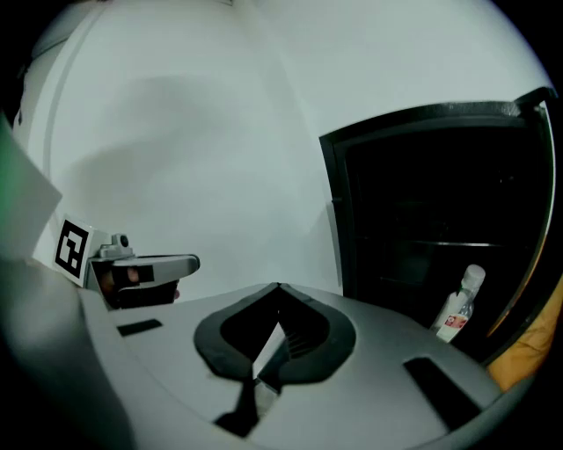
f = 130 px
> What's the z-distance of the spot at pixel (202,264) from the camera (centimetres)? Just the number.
39.0
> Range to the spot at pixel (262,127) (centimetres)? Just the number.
52.1
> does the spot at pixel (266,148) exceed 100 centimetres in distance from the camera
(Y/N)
N
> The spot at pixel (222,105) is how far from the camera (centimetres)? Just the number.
39.7
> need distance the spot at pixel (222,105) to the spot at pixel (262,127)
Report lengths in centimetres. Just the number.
19.6
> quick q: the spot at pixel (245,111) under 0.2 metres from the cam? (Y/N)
N
